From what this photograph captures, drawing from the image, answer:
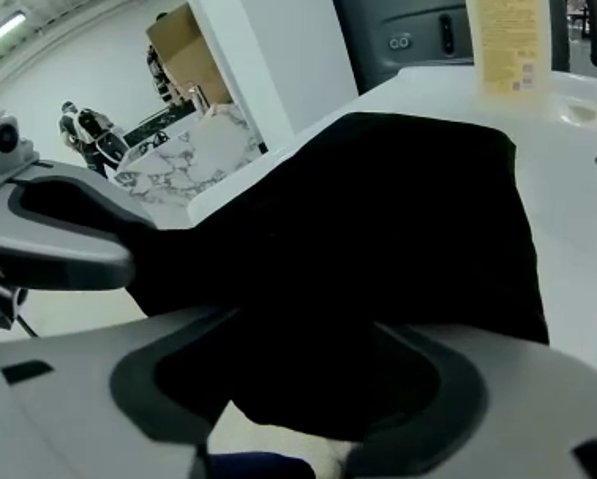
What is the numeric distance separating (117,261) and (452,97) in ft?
1.390

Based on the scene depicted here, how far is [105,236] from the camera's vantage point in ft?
0.340

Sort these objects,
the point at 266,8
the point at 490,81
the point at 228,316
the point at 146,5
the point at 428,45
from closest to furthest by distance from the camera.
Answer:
the point at 228,316
the point at 490,81
the point at 266,8
the point at 428,45
the point at 146,5

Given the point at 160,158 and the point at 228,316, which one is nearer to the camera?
the point at 228,316

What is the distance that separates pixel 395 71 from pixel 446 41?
0.491 ft

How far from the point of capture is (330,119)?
32.4 cm

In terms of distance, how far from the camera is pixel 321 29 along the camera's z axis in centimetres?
42.0

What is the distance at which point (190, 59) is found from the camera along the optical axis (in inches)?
44.96

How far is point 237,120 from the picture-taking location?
716 mm

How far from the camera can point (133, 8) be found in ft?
5.983

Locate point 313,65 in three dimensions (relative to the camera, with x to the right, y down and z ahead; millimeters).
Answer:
(36, -402, 460)

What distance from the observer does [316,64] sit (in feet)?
1.514

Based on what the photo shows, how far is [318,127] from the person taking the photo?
12.58 inches

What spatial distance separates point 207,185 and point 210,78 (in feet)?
3.309

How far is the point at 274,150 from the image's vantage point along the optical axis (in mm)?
309

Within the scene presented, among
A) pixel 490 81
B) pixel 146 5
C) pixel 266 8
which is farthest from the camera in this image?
pixel 146 5

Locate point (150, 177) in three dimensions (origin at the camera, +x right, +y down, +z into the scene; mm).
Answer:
(-478, -181, 677)

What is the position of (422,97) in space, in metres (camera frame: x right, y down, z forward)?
(0.200, -0.217, 0.307)

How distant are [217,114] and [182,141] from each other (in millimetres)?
142

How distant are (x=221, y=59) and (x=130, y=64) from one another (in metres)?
2.431

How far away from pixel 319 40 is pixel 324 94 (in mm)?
133

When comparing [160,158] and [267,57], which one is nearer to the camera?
[267,57]

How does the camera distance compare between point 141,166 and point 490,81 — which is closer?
point 490,81
